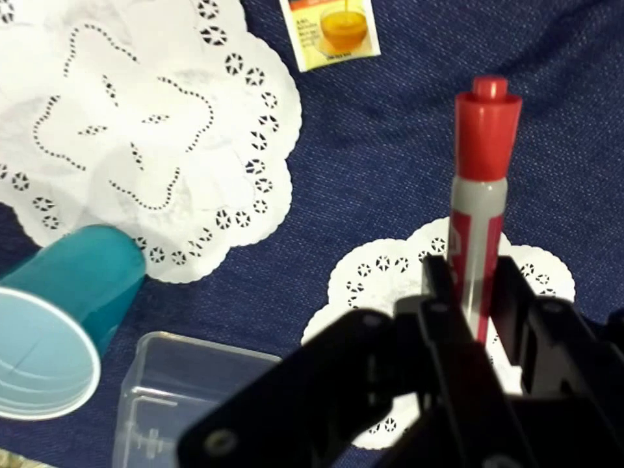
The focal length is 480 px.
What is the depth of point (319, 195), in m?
0.354
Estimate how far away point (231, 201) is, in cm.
35.1
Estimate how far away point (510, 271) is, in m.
0.153
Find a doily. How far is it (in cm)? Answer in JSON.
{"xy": [132, 103], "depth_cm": 31.8}
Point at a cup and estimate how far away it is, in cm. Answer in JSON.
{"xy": [42, 317], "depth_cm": 28.0}
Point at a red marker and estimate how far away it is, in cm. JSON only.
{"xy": [487, 108], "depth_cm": 13.0}
